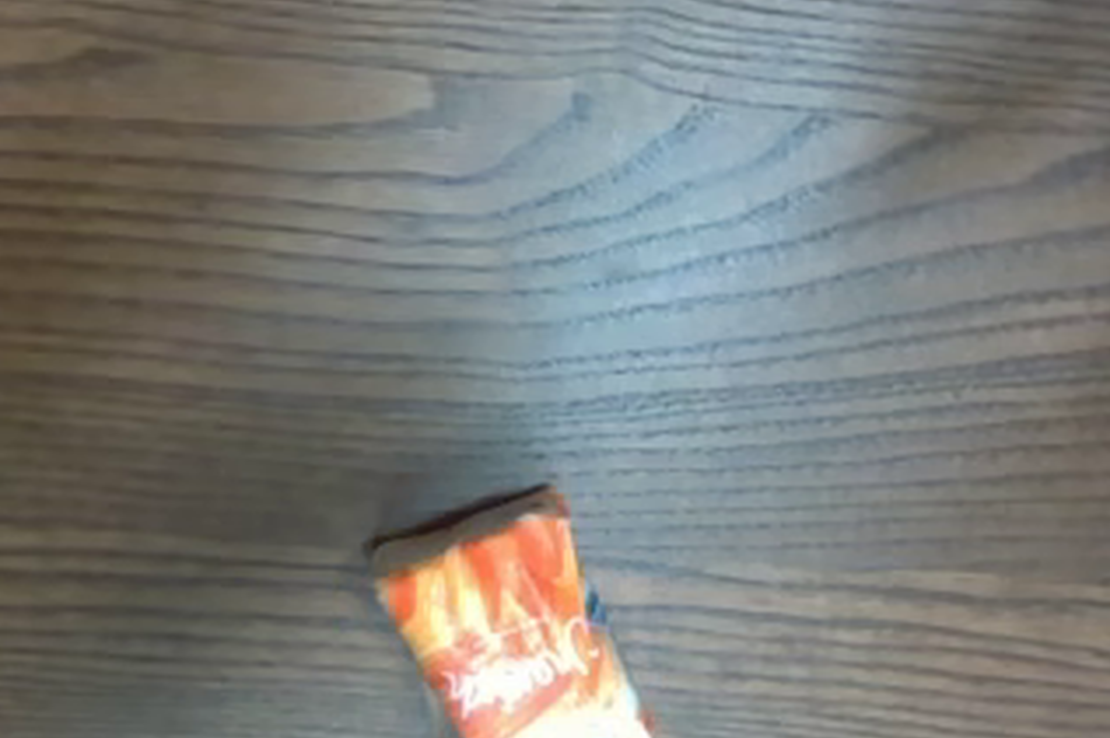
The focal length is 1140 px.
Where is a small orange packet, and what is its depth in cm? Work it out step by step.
Position in the image: (481, 578)
Edge pixels: (433, 688), (603, 624)
Size in the image = √((603 - 433)² + (688 - 624)²) = 182 px
Real size ≈ 4.4 cm
Depth = focal length · real size / size in the image = 1140 · 4.4 / 182 = 27.6 cm
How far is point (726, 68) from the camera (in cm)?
29.2
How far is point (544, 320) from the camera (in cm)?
29.8
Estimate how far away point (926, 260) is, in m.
0.303
